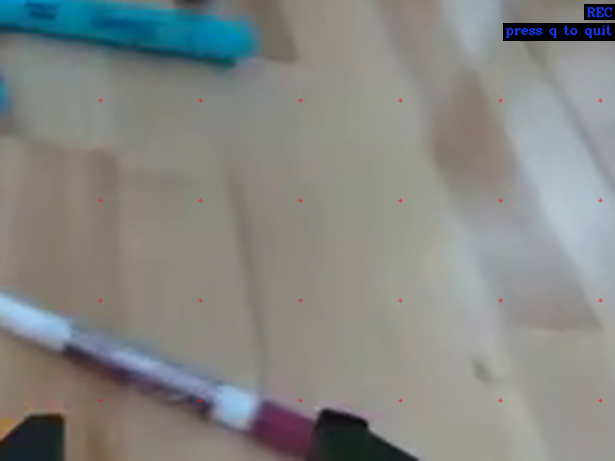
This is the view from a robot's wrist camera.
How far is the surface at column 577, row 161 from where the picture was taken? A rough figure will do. Approximately 18 inches.
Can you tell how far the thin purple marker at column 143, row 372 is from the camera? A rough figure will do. Approximately 11 inches.
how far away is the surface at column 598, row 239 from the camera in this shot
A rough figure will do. Approximately 16 inches.
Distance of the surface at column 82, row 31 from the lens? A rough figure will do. Approximately 16 inches.
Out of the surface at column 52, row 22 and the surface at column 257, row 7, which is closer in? The surface at column 52, row 22.
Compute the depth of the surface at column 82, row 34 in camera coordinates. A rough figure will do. Approximately 16 inches.
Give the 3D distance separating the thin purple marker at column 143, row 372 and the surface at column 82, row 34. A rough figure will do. Approximately 7 inches.
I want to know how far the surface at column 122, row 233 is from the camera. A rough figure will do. Approximately 13 inches.
